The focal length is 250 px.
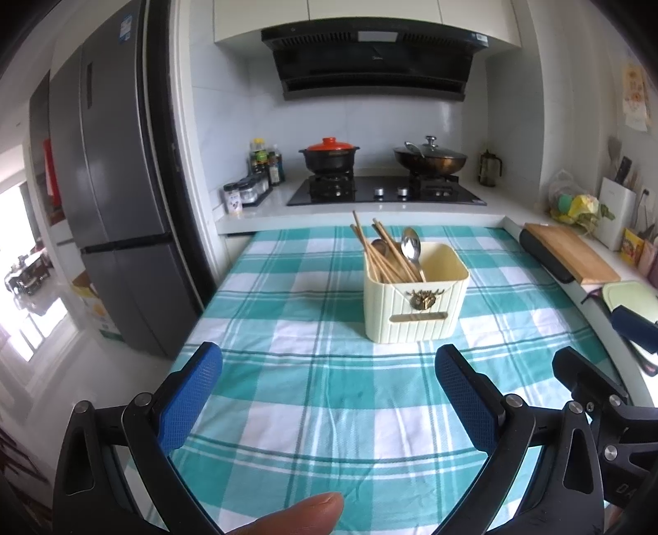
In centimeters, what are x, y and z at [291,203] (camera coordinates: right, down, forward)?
(-13.6, -23.5, 90.9)

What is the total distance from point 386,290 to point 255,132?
1.22 meters

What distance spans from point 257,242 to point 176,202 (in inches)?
12.92

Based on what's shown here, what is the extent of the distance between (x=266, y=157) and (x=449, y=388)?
124.9cm

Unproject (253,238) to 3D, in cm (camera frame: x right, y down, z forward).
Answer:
(-24.9, -9.8, 81.7)

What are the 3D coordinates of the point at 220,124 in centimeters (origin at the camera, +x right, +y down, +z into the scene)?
(-42.4, -56.4, 82.4)

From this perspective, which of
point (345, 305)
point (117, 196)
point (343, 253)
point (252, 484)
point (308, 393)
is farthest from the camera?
point (117, 196)

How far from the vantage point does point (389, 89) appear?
967 mm

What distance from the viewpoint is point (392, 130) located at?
114.4 cm

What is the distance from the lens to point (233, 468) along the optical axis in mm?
236

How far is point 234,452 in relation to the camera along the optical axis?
0.840 feet

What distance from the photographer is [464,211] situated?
30.15 inches

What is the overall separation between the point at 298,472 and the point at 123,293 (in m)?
1.32

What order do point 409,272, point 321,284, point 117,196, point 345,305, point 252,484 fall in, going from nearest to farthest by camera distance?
1. point 252,484
2. point 409,272
3. point 345,305
4. point 321,284
5. point 117,196

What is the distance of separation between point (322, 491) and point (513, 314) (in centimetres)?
47.4

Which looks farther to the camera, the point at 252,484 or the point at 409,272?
the point at 409,272

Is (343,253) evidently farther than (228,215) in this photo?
No

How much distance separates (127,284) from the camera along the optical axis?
0.98 meters

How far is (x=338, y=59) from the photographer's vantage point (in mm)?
838

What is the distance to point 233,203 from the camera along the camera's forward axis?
0.86m

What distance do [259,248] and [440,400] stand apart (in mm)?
630

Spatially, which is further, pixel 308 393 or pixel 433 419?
pixel 308 393

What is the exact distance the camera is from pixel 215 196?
84.3 centimetres
